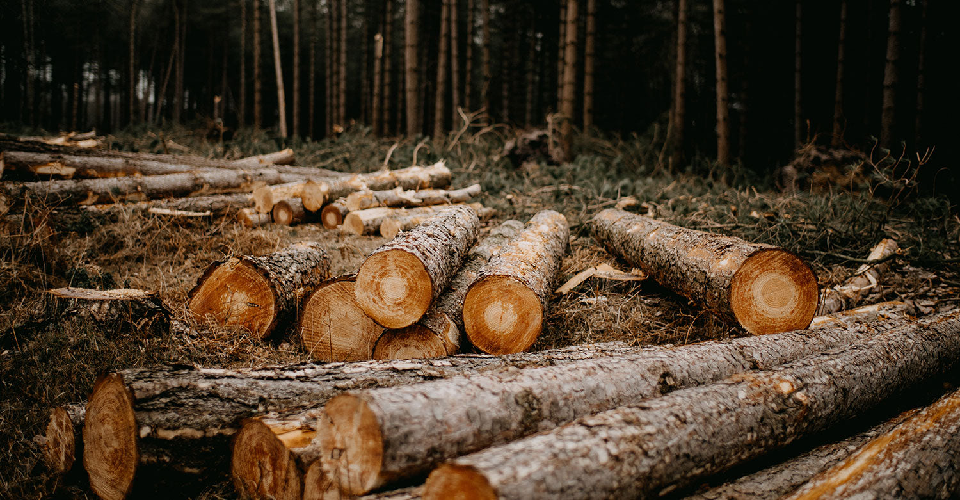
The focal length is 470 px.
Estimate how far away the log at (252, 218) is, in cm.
514.1
